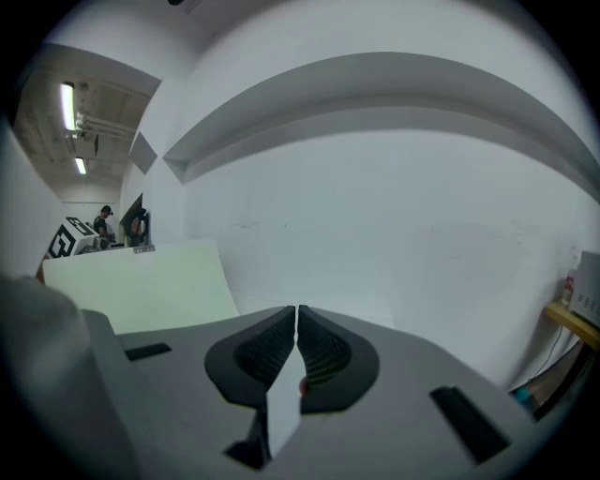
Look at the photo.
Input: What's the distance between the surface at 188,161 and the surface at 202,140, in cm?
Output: ~28.5 cm
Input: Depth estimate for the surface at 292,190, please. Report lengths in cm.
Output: ~45.4 cm
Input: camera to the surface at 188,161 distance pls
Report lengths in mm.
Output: ~713 mm
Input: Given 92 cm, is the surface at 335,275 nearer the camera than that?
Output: Yes
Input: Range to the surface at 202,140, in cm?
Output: ~54.3 cm
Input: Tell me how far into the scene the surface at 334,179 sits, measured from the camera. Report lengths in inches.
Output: ~15.8 in
